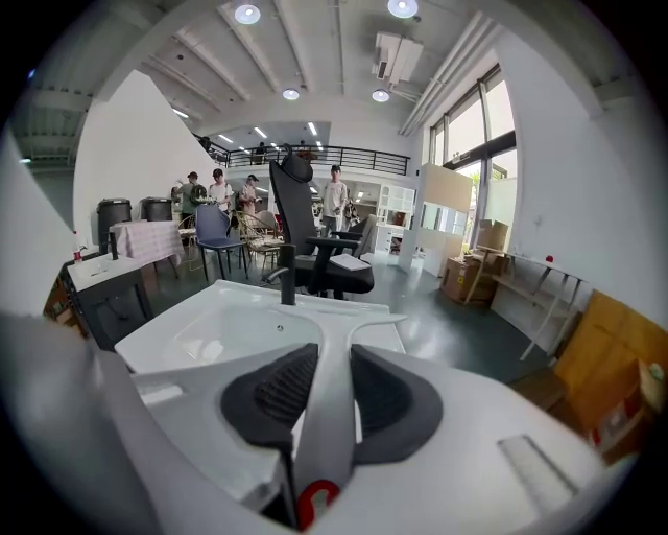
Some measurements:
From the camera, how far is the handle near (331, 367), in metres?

0.10

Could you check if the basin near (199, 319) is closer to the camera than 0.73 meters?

yes

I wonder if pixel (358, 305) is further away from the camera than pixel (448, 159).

no

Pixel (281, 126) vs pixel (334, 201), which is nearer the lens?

pixel (334, 201)

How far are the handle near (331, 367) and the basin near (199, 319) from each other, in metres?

0.42

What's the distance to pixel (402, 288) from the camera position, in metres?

2.07

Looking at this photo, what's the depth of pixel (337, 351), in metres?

0.11

